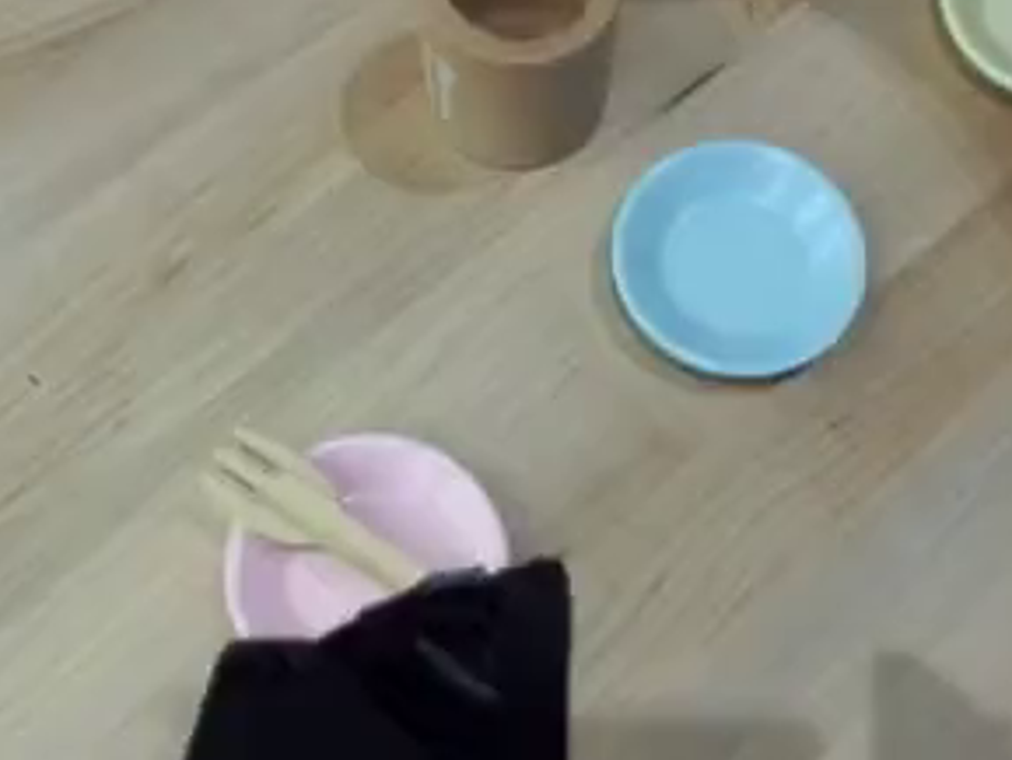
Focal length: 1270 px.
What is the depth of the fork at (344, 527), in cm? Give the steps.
Physical size ~ 6.9 cm
Edge pixels: (208, 459), (424, 567)
Size in the image = sqrt((424 - 208)**2 + (567 - 459)**2) = 241 px
Depth = focal length * physical size / size in the image = 1270 * 6.9 / 241 = 36.4 cm
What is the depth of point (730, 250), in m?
0.400
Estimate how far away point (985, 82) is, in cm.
42.6
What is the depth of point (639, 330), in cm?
39.4
